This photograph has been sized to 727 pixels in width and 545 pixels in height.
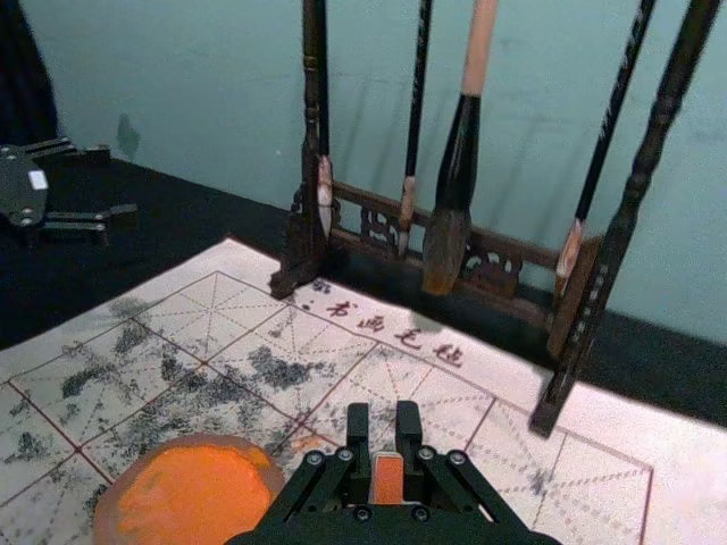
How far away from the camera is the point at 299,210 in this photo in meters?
0.402

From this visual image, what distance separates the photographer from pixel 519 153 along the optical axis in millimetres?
404

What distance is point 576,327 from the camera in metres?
0.277

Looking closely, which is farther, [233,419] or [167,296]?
[167,296]

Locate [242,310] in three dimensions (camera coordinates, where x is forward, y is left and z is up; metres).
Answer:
(0.406, 0.107, -0.034)

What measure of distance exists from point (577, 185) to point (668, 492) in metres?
0.241

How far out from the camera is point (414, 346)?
1.193 feet

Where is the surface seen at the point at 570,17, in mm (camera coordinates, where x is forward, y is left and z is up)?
(342, -162, 197)

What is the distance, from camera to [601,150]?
24.0 centimetres

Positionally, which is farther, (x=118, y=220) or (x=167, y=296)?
(x=167, y=296)

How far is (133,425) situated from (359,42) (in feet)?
1.290

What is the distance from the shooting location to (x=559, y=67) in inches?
14.14

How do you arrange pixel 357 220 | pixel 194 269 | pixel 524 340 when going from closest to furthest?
pixel 524 340
pixel 194 269
pixel 357 220

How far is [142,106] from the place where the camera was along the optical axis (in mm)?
675

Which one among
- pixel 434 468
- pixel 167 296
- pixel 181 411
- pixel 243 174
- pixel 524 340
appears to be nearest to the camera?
pixel 434 468

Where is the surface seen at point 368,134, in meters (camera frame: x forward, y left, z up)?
(0.481, -0.008, 0.149)

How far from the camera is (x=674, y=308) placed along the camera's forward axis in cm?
38.3

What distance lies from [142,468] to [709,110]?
44.4 centimetres

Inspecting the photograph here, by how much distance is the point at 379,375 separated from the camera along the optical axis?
1.104 feet

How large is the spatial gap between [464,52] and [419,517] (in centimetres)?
39.2

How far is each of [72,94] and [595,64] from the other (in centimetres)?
82.1

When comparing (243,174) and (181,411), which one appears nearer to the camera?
(181,411)

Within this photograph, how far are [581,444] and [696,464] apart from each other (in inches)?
2.66
